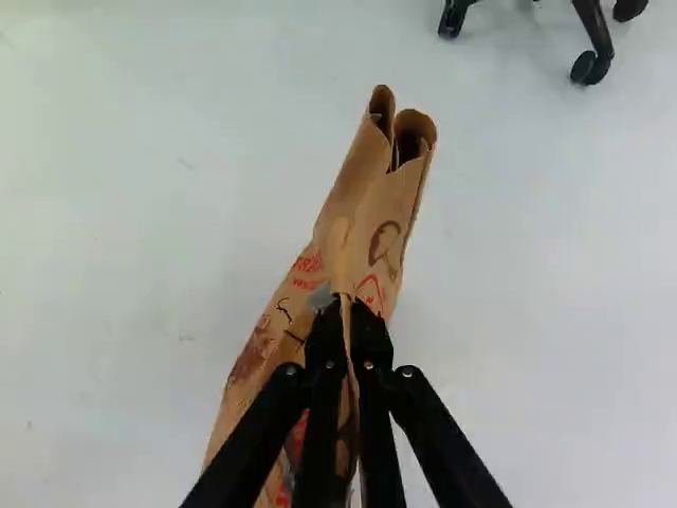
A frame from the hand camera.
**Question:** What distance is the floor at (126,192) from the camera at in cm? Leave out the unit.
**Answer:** 55.3

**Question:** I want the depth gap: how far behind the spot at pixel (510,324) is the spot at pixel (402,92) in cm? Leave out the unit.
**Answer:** 12.8

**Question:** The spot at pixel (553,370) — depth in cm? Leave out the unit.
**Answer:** 48.1

